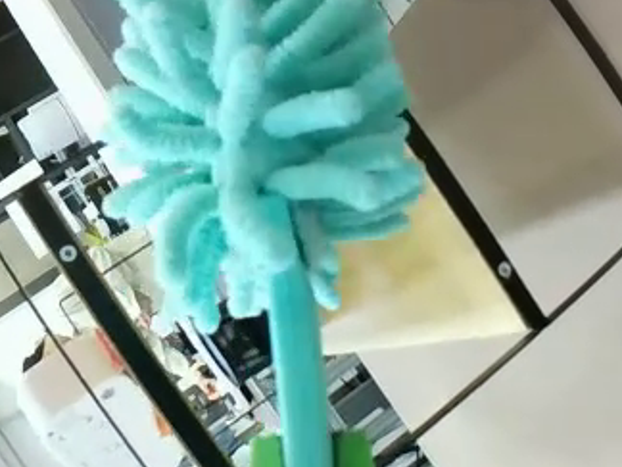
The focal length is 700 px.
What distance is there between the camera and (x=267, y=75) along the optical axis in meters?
0.131

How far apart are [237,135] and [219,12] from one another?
27 millimetres

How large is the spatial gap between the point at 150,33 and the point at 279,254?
0.183ft

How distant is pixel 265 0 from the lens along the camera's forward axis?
5.49 inches

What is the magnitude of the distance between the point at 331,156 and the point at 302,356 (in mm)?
39

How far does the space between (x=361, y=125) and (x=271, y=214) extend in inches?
0.99

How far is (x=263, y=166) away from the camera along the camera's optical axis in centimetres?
13.3

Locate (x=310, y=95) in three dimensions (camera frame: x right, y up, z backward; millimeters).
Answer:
(0, 26, -130)

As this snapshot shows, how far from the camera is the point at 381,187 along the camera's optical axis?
0.132 metres

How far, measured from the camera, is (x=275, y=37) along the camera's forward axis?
0.136m

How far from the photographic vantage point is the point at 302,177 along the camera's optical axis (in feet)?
0.431

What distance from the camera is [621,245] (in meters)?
0.538

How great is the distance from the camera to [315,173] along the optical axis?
0.131m

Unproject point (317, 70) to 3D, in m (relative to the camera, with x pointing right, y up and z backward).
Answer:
(0.001, 0.032, -0.136)

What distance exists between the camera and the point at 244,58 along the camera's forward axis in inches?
5.10

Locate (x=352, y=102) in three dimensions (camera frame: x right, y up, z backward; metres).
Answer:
(0.008, 0.024, -0.128)
